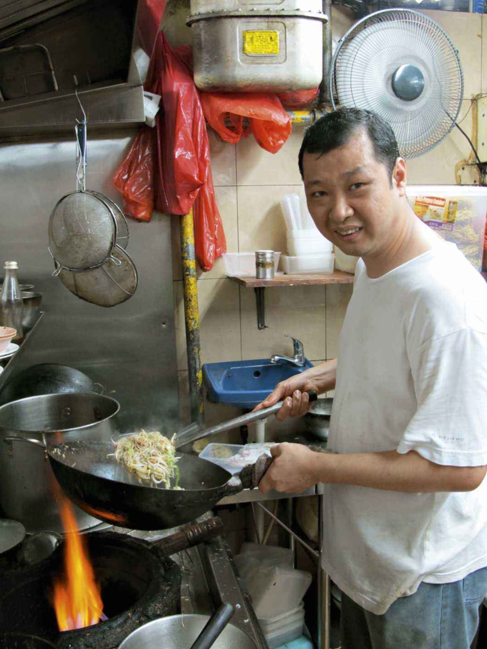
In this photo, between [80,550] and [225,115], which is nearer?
[80,550]

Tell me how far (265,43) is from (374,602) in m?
2.33

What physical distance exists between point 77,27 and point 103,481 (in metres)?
1.56

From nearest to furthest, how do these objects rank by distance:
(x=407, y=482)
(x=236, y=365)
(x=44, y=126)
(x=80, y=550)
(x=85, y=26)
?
(x=407, y=482) < (x=80, y=550) < (x=85, y=26) < (x=44, y=126) < (x=236, y=365)

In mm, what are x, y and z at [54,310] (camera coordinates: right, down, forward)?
(-987, -73, 2951)

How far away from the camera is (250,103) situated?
2760 mm

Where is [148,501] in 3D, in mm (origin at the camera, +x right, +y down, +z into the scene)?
(-227, 421, 1351)

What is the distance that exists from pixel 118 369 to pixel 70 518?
1.30 metres

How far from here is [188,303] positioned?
9.76ft

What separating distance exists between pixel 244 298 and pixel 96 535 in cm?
181

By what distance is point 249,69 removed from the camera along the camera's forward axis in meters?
2.63

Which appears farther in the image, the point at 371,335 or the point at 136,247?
the point at 136,247

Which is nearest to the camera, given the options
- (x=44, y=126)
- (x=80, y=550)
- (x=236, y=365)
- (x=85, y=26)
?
(x=80, y=550)

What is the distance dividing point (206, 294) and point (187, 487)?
1.64 meters

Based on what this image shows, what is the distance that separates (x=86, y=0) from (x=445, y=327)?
60.5 inches

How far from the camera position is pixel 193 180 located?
2726 mm

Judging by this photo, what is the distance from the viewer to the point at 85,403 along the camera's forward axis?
2141 millimetres

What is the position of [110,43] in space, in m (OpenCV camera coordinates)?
(-0.49, -1.03, 2.06)

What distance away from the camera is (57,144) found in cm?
286

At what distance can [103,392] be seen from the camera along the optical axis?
301 cm

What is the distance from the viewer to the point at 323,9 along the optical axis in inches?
117

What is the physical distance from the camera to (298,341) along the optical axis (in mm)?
3172
